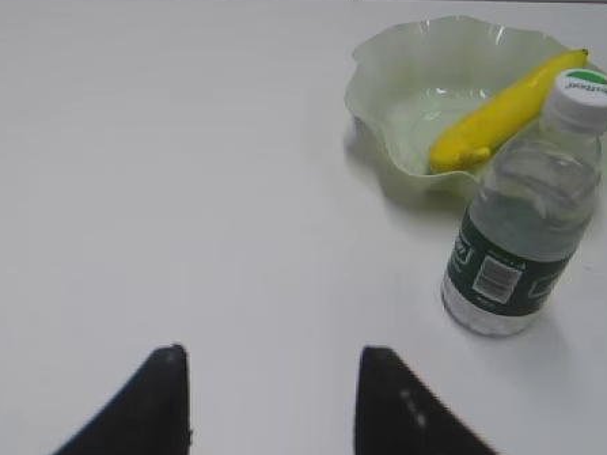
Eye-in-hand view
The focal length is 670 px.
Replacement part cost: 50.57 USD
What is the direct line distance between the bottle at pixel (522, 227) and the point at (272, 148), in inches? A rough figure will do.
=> 9 in.
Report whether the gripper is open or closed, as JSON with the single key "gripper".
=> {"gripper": "open"}
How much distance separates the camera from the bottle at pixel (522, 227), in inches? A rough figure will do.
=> 14 in.
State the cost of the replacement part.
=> 50.57 USD
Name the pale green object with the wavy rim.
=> A bowl
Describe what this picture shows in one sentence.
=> A gripper's two dark fingers reach over a white surface holding a clear bottle with a dark green label and a pale green wavy-edged bowl with a long yellow object in it.
